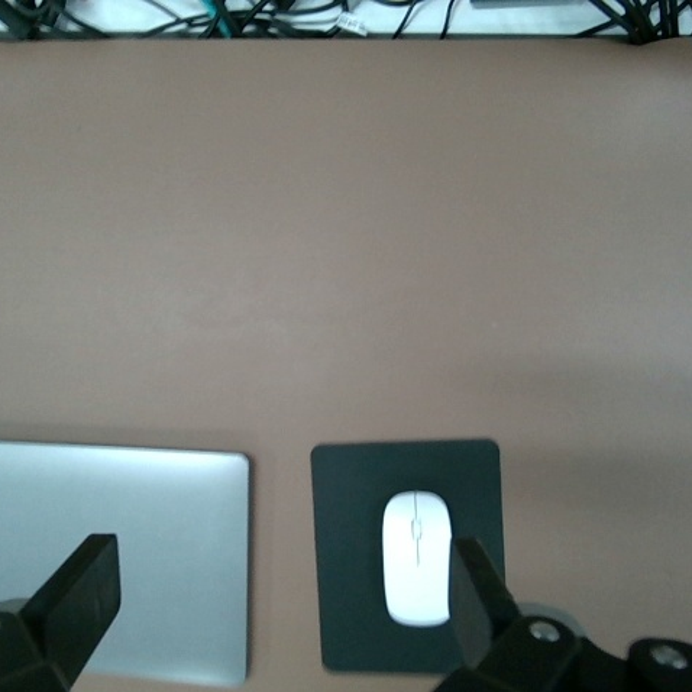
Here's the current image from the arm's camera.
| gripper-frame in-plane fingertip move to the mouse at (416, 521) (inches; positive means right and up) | 3.6, -4.1 |
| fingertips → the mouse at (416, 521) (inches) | 12.9 |
